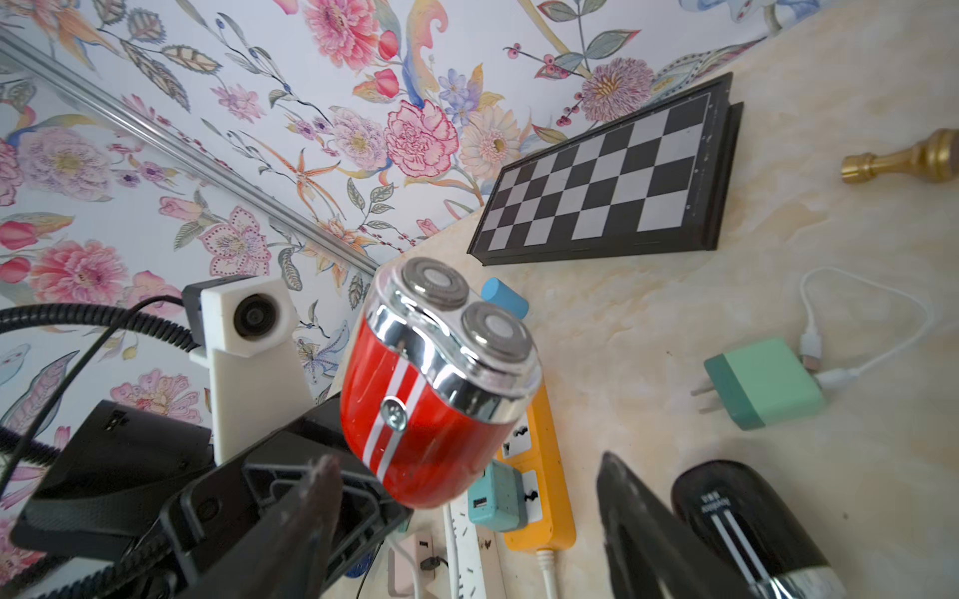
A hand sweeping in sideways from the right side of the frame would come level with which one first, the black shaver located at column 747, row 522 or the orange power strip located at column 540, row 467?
The black shaver
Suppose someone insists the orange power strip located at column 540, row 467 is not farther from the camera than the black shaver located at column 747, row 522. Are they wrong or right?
Wrong
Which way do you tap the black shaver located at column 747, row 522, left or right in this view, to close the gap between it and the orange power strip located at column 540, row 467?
Left
